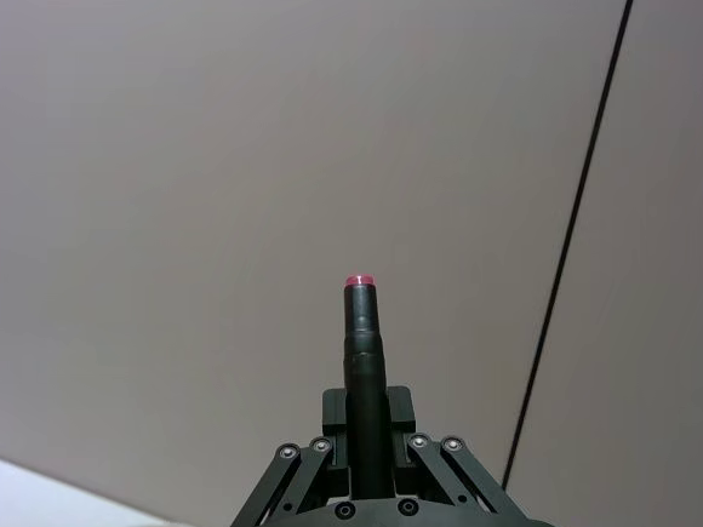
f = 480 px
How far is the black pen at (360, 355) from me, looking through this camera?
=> 15.2 cm.
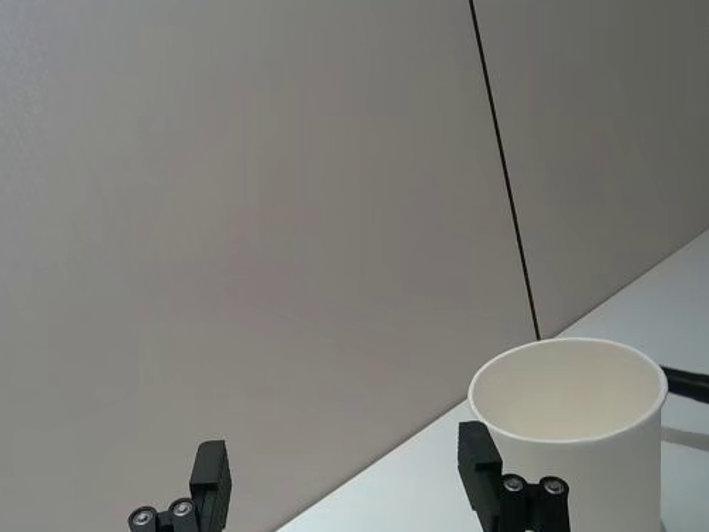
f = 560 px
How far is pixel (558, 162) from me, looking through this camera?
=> 49.9 cm.
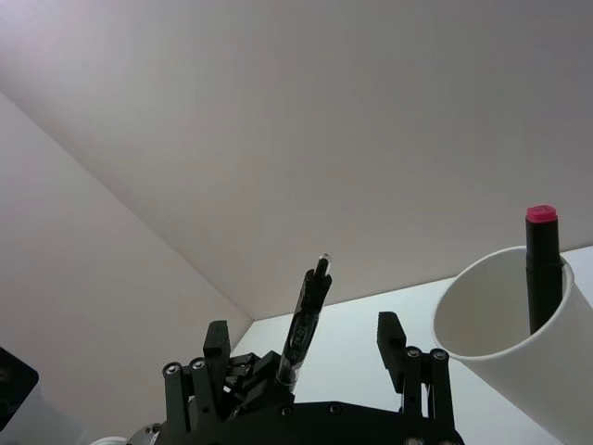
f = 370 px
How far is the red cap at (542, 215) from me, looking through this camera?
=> 18.9 cm.
